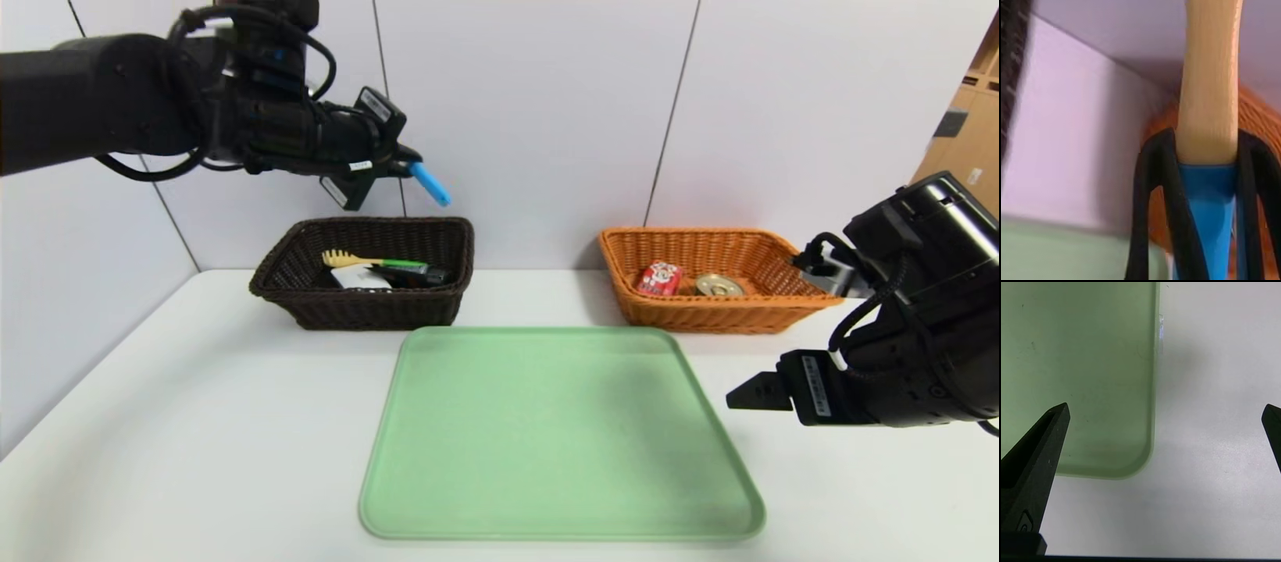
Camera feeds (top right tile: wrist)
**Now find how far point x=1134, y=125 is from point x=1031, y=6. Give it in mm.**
244

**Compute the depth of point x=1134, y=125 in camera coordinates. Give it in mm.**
505

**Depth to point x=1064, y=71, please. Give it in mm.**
435

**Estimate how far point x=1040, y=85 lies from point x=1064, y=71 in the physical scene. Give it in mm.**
31

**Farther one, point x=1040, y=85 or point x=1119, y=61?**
point x=1119, y=61

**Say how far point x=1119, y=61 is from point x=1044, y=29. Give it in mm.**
89

